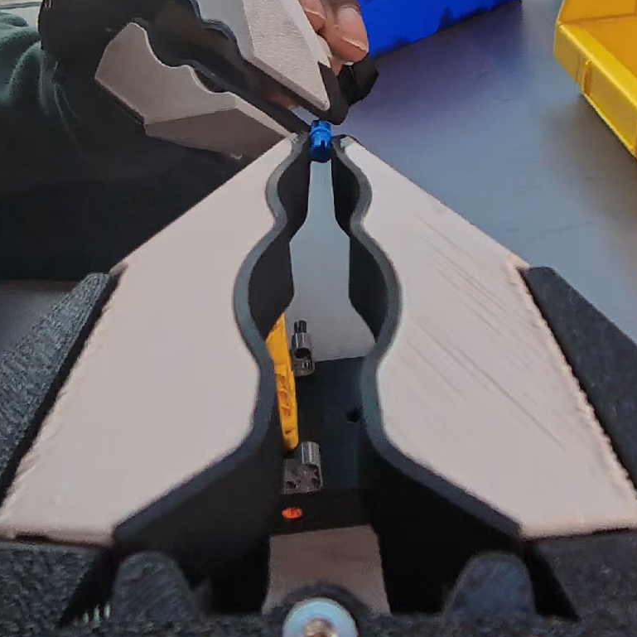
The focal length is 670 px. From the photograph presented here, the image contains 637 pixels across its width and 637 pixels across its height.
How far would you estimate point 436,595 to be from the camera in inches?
8.86

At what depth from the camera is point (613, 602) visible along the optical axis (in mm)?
62

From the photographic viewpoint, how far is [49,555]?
2.60 inches

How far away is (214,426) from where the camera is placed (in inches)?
3.01

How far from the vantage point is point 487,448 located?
74 millimetres

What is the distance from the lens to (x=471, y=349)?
0.085 metres

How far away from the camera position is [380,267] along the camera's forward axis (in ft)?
0.325
